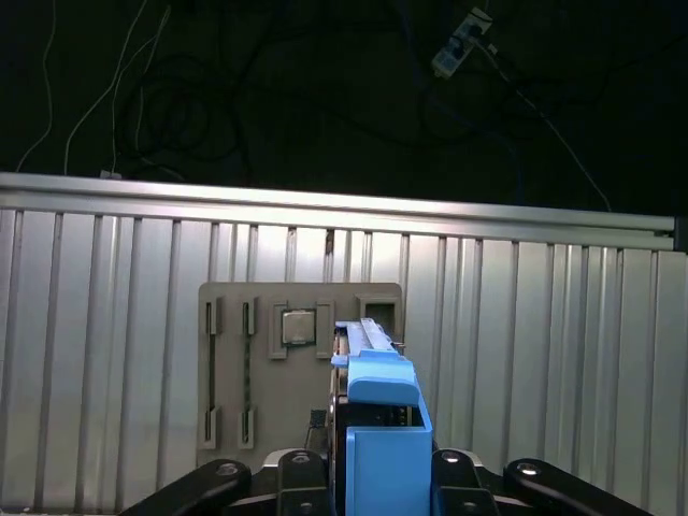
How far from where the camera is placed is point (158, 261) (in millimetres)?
438

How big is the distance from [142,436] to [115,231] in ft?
0.699

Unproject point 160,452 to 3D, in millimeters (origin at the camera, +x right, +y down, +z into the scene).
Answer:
(-189, 194, 434)

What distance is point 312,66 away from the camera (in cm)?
128.3

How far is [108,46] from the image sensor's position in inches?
49.58

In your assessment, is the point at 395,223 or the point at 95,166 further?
the point at 95,166

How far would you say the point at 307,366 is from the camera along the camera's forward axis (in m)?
0.434

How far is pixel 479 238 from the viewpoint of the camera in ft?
1.504

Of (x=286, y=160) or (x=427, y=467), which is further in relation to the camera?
(x=286, y=160)

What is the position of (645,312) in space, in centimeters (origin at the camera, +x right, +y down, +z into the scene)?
(33.4, 5.4, 46.5)

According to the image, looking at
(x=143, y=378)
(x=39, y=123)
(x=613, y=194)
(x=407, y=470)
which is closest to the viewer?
(x=407, y=470)

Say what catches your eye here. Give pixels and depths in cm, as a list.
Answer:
- ribbed table [559, 355]: 45.9 cm
- grey fixture plate [258, 364]: 43.1 cm

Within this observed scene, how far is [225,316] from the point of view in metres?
0.430

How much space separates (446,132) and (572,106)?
1.366 feet

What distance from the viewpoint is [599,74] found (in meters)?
1.339

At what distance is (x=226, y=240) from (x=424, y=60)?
43.76 inches

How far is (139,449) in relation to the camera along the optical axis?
43.2cm

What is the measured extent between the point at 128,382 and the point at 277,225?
223 mm
